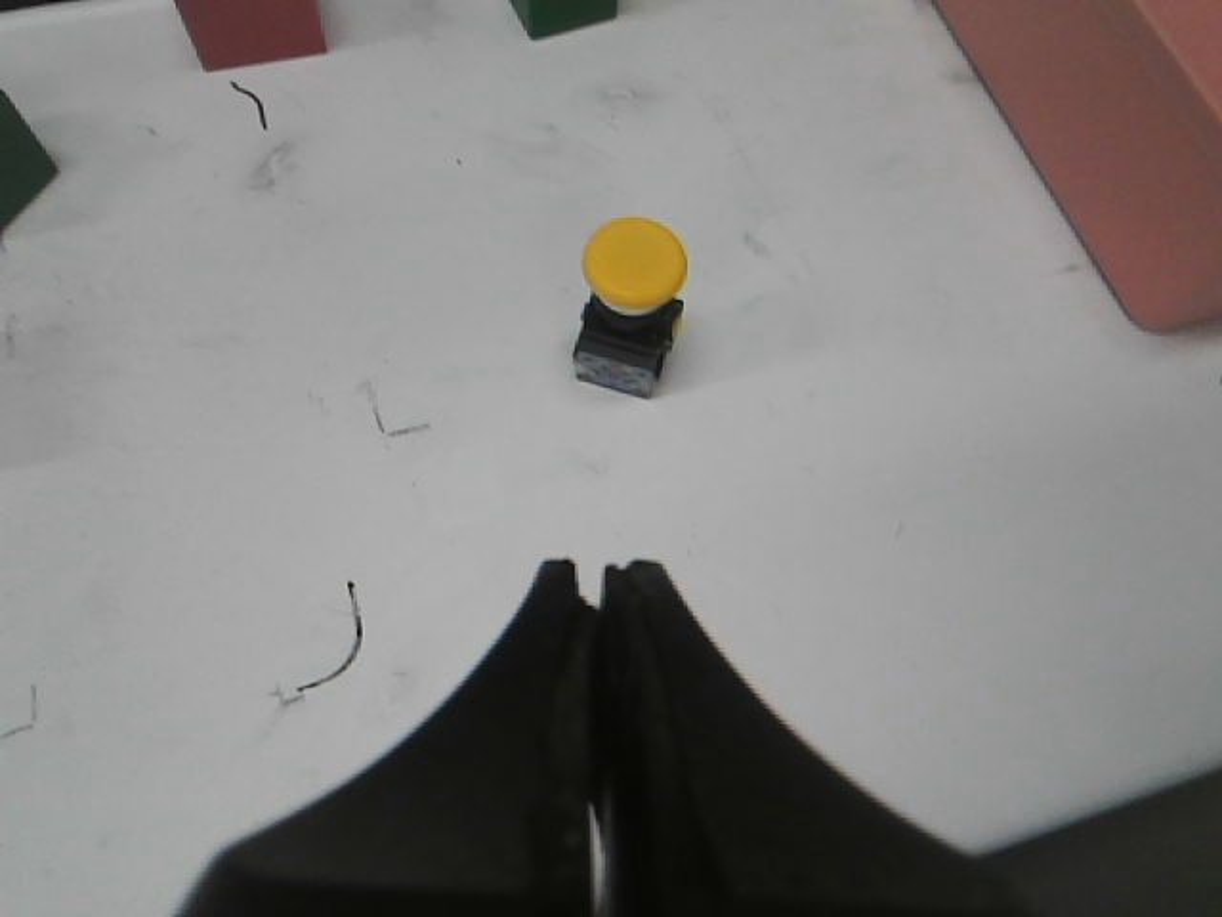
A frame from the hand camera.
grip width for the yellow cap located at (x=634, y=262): 0.036 m.
